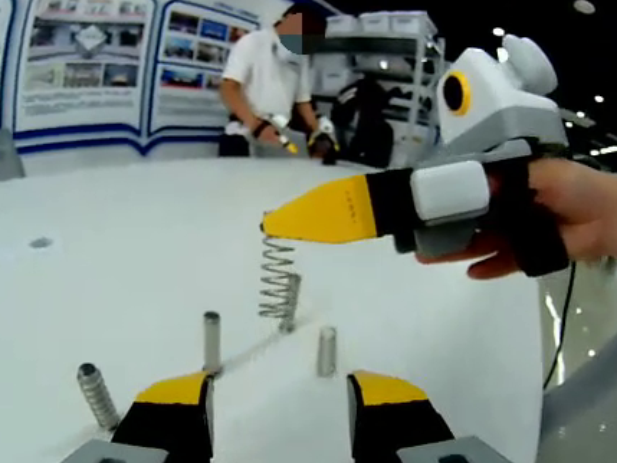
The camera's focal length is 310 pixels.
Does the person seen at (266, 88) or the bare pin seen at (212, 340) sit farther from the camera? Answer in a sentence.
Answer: Of the person seen at (266, 88) and the bare pin seen at (212, 340), the one farther from the camera is the person.
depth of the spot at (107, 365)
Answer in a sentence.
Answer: The camera sees the spot at (107, 365) at a depth of 0.2 m.
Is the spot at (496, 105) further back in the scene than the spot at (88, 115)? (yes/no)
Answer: No
